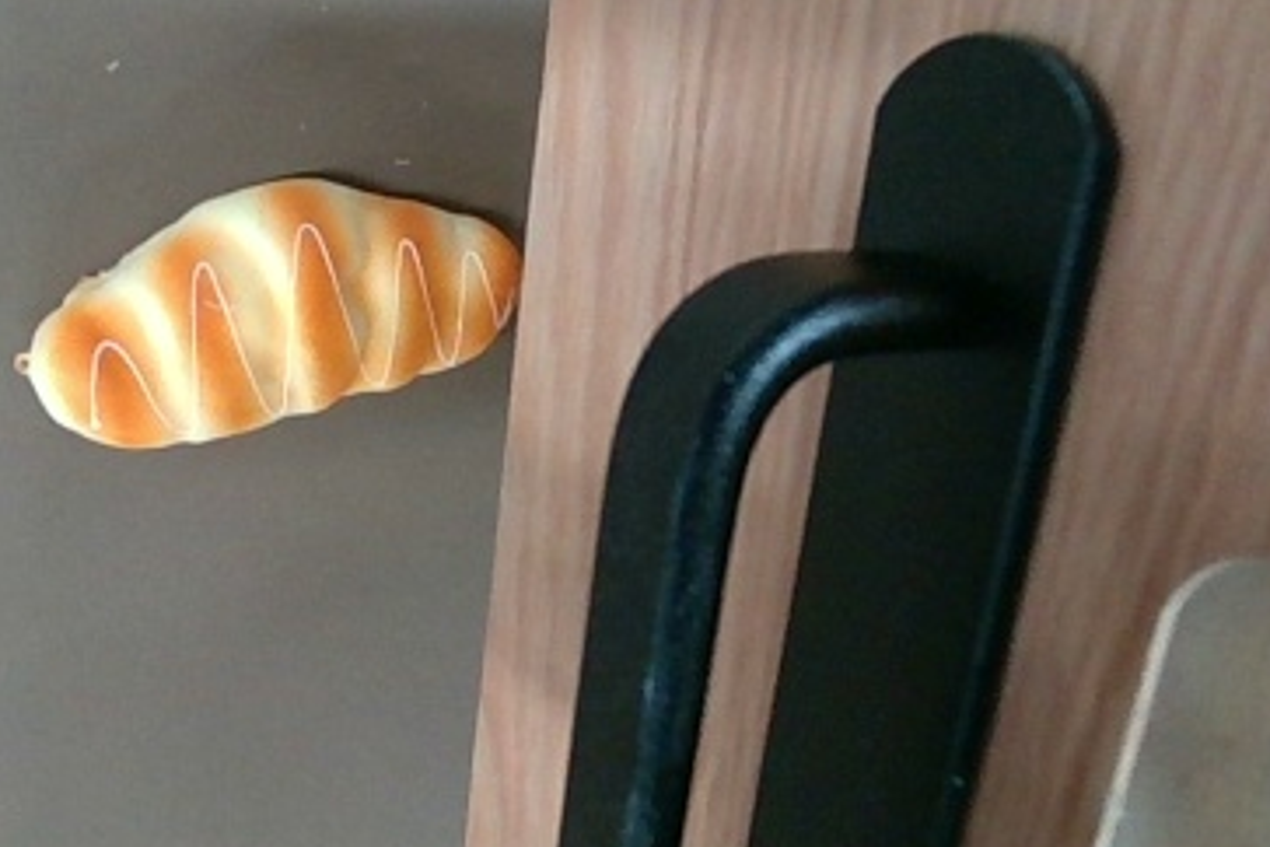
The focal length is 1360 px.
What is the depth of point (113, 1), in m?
0.339
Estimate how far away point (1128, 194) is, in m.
0.122
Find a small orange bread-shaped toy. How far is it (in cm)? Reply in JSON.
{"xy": [267, 313], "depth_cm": 34.1}
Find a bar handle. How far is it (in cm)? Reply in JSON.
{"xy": [635, 754], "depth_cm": 13.0}
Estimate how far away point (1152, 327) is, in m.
0.121
